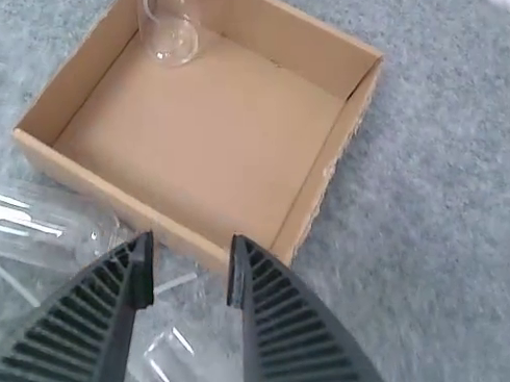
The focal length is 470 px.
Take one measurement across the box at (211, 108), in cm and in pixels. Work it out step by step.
True size: about 17.1 cm
Endpoints: (91, 30), (328, 185)
Apparent size = sqrt((328 - 91)^2 + (185 - 30)^2) = 283 px
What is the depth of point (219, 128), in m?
0.323
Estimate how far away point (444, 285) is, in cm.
29.1
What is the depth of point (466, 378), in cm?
27.3
